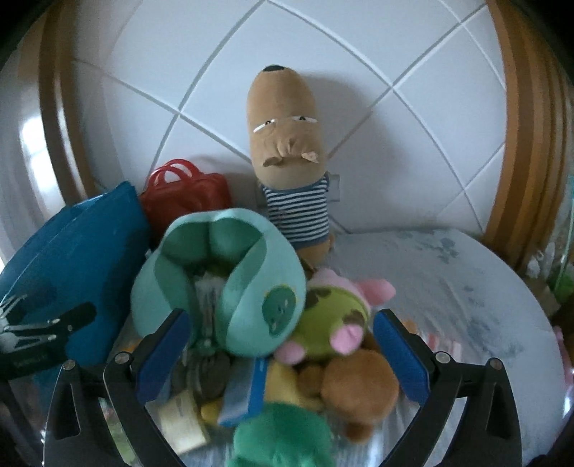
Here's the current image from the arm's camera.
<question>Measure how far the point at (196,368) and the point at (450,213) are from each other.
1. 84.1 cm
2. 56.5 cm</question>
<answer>1</answer>
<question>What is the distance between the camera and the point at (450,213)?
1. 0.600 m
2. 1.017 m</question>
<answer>1</answer>
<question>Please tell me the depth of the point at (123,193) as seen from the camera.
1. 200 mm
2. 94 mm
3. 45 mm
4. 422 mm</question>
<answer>4</answer>
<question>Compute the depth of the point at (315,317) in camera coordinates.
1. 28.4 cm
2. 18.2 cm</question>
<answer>1</answer>
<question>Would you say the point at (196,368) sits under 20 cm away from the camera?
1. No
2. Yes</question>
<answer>1</answer>
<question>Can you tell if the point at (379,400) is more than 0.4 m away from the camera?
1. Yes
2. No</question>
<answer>2</answer>
